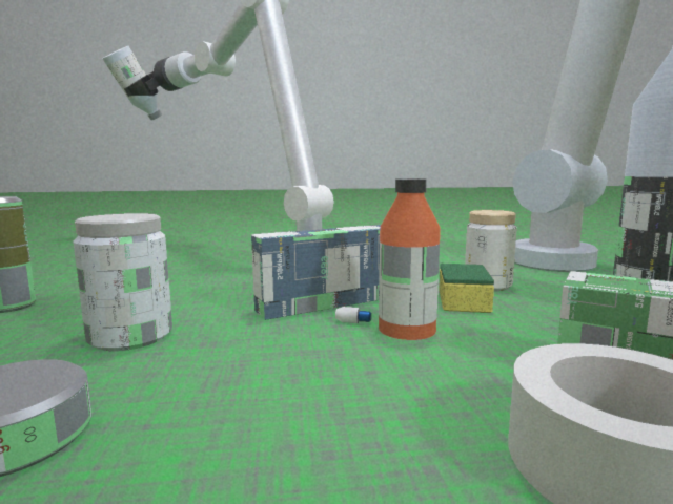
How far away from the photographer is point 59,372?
27.8 cm

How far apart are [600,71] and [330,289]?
520 mm

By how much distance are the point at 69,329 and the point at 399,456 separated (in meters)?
0.380

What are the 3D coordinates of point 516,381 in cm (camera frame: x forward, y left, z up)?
(23.9, -10.1, -7.2)

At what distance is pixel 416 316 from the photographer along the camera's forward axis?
41.3cm

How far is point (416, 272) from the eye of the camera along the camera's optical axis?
0.405 metres

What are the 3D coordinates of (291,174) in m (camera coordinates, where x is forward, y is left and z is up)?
(0.664, 0.069, 0.120)

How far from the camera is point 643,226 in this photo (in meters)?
0.451

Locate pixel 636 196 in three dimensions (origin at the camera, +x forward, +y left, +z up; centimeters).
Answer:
(45.5, -32.0, 5.9)

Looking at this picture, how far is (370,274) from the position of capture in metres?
0.533

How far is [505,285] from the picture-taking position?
0.578 m

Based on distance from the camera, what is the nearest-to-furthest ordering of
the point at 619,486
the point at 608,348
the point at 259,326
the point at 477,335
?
the point at 619,486
the point at 608,348
the point at 477,335
the point at 259,326

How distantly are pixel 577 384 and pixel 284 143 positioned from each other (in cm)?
52.4

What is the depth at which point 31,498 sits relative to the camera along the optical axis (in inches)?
8.57

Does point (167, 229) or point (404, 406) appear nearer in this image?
point (404, 406)

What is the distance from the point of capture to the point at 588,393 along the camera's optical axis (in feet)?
0.893

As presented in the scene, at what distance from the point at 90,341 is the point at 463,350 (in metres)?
0.343

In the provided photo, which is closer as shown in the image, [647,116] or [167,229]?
[647,116]

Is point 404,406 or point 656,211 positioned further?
point 656,211

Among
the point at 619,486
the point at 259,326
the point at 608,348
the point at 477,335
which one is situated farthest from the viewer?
the point at 259,326

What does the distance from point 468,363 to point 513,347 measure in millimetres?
63

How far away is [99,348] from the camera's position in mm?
393

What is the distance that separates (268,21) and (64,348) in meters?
0.532
